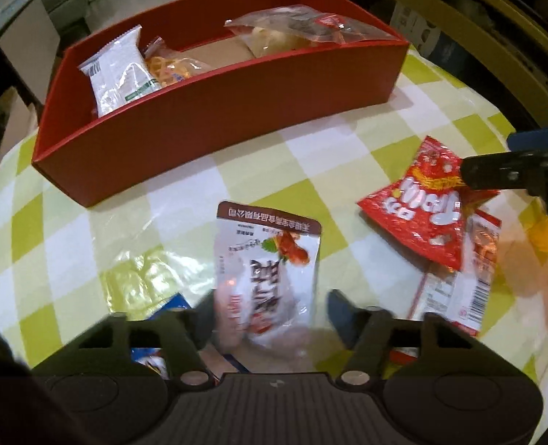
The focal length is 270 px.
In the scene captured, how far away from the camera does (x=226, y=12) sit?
9.47 inches

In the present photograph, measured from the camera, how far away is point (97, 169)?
0.157 m

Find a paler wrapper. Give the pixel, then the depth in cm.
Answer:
[456, 295], 14.7 cm

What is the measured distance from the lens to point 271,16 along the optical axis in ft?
0.568

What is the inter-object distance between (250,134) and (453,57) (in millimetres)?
539

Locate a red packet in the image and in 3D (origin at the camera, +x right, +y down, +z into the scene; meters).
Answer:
[420,215], at (0.095, -0.006, 0.160)

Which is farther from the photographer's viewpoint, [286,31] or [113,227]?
[113,227]

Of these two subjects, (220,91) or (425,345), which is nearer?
(425,345)

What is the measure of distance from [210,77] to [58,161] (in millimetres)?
111

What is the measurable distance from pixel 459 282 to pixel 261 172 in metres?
0.160

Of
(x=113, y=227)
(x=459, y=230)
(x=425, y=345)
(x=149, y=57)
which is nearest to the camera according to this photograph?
(x=425, y=345)

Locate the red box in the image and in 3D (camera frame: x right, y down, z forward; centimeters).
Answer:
[212,109], at (-4.0, -7.3, 16.2)

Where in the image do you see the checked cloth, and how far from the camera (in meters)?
(95, 244), 0.174 meters

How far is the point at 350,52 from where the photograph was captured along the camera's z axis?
154mm

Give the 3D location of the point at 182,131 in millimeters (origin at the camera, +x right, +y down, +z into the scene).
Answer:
(-60, -61, 168)

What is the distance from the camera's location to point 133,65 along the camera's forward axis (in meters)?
0.170

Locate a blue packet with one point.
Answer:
(168, 306)

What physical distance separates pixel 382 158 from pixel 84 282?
24.5cm

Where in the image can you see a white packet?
[266,277]

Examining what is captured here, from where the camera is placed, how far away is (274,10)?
21.0 cm

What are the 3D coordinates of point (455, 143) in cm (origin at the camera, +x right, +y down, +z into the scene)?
(16.7, -7.5, 20.5)

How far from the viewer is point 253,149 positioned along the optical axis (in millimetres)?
201

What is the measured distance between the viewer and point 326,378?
5.8 centimetres
